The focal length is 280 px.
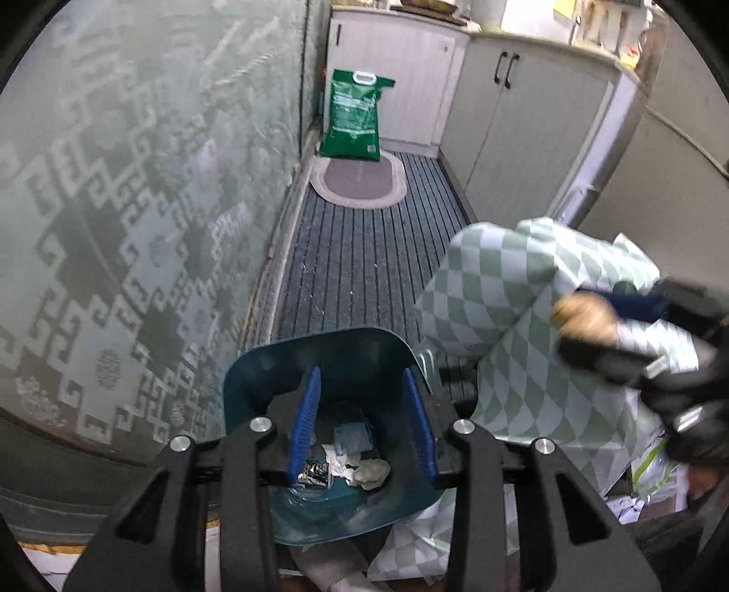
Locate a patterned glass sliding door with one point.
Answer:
(114, 205)

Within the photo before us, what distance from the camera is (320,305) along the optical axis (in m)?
0.682

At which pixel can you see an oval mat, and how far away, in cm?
(360, 185), 101.9 cm

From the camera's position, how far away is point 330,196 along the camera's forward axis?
3.104 ft

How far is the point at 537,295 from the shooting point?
0.210 meters

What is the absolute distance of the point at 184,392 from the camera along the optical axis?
0.799 feet

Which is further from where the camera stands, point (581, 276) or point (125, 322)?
point (581, 276)

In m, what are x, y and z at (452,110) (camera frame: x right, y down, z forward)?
(0.420, -0.882, 1.022)

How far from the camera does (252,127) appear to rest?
1.191 ft

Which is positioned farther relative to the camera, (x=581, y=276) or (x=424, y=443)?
(x=581, y=276)

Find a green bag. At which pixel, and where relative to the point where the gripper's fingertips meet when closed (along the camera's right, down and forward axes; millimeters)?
(356, 123), offset (-24, -796, 891)

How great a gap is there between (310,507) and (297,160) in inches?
36.50

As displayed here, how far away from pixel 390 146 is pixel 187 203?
126.1 centimetres

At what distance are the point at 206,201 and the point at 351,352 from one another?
25.8 centimetres

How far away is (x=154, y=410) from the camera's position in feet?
0.600

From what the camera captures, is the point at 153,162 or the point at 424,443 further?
the point at 153,162

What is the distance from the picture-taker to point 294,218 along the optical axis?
0.765m

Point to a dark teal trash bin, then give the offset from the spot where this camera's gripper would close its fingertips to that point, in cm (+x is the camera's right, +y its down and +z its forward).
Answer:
[255,378], offset (-13.0, 6.0, 18.8)

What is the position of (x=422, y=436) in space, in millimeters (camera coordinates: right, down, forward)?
(20, 44, 82)

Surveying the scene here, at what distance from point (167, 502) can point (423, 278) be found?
0.779 metres

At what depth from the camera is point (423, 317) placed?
36.6cm
